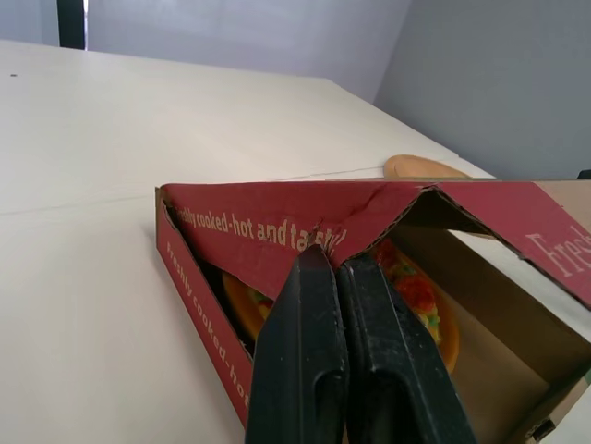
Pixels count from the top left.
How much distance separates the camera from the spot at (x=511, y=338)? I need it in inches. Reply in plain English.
From the viewpoint of this photo, the spot at (x=511, y=338) is 10.9 inches away.
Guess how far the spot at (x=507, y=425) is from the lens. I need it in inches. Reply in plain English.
As far as I can tell, the spot at (x=507, y=425) is 8.7 inches from the camera.
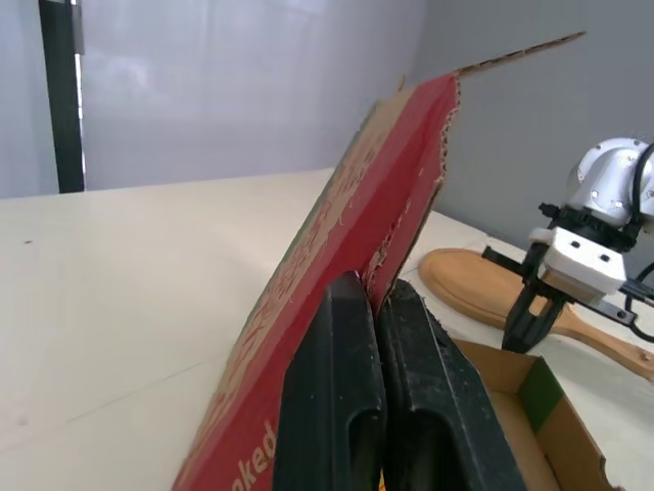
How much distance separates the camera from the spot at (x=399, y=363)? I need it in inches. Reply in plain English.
From the viewpoint of this photo, the spot at (x=399, y=363) is 2.5 inches away.
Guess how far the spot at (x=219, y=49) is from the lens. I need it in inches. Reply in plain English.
As far as I can tell, the spot at (x=219, y=49) is 27.9 inches from the camera.
